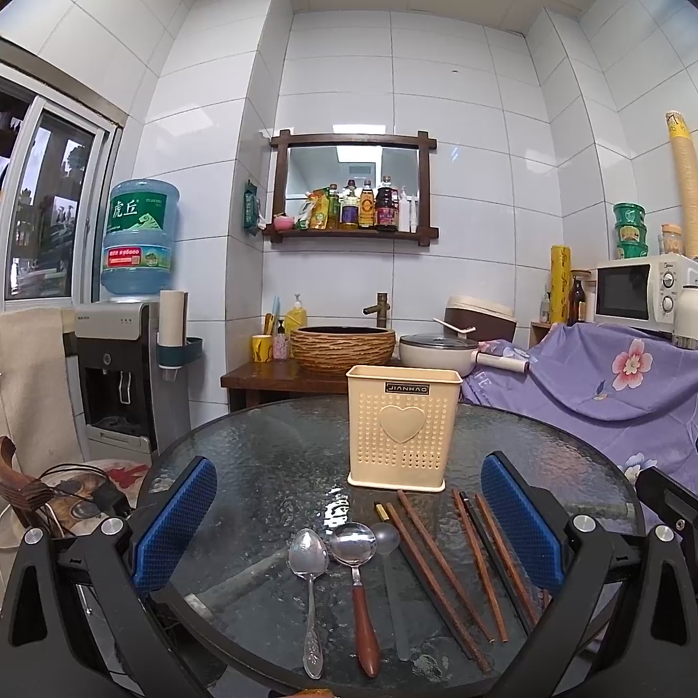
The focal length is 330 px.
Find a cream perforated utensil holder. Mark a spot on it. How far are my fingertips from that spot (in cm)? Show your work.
Where the fingertips would meet: pixel (349, 447), depth ~ 13.1 cm
Cream perforated utensil holder: pixel (403, 427), depth ~ 39.9 cm
Ahead = object depth - fingertip depth = 39.9 - 13.1 = 26.8 cm
Right of the fingertips ~ 6.6 cm
Down from the fingertips ~ 4.7 cm
Distance = sqrt(ahead**2 + right**2 + down**2) = sqrt(26.8**2 + 6.6**2 + 4.7**2) = 28.0 cm
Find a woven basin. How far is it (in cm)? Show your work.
Location: (343, 349)
Edge pixels: (289, 350), (393, 352)
Span in the image = sqrt((393 - 289)**2 + (352 - 350)**2) = 104 px
Actual span ~ 36.1 cm
Depth = focal length * actual span / span in the image = 330 * 36.1 / 104 = 114.5 cm
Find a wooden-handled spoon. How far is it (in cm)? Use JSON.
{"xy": [355, 561], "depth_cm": 27.2}
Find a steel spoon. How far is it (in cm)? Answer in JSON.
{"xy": [309, 569], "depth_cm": 25.6}
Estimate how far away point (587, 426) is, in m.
0.735
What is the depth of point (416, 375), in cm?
45.0
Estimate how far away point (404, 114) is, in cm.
127.6
